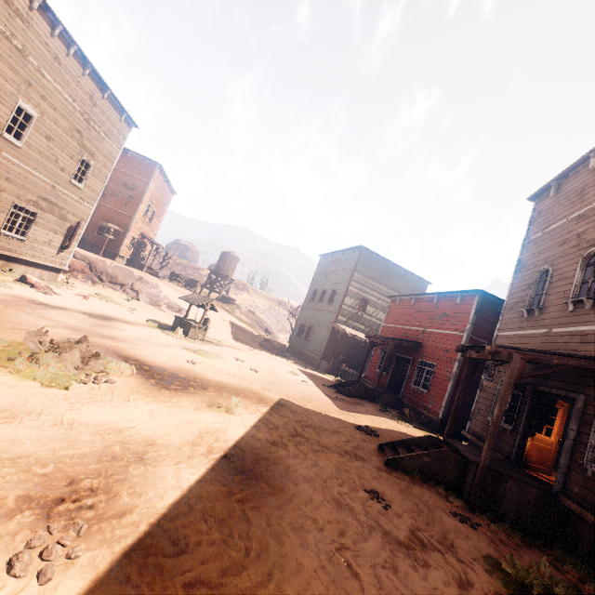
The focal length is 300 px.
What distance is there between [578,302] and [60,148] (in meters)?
22.3

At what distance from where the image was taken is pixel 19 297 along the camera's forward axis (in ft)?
34.8

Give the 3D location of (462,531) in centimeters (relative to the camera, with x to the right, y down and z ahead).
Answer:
(305, 432, 550)

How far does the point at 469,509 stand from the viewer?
6.59 m

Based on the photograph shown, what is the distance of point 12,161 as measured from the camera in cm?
1312

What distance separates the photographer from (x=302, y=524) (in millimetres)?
3990

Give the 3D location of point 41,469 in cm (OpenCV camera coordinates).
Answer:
(-283, 190, 329)

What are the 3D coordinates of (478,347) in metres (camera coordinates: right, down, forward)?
(5.19, 1.43, 8.54)

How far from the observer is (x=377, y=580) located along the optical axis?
3496mm

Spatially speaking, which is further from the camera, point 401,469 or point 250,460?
point 401,469

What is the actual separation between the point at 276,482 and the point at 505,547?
4547 millimetres

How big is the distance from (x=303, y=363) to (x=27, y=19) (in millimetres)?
24908

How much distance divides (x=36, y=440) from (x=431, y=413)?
1435 centimetres

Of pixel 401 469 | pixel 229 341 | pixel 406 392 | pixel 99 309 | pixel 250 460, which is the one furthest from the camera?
pixel 229 341

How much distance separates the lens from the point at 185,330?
52.8 ft

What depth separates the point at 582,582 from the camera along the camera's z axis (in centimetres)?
518

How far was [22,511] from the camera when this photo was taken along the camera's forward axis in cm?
271

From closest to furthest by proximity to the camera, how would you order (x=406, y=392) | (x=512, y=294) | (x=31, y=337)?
(x=31, y=337)
(x=512, y=294)
(x=406, y=392)

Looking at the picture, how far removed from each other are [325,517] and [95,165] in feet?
69.4

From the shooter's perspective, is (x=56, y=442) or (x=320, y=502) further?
(x=320, y=502)

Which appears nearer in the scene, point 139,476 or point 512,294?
point 139,476

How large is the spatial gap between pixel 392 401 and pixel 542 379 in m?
8.38

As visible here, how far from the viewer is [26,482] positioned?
10.00ft
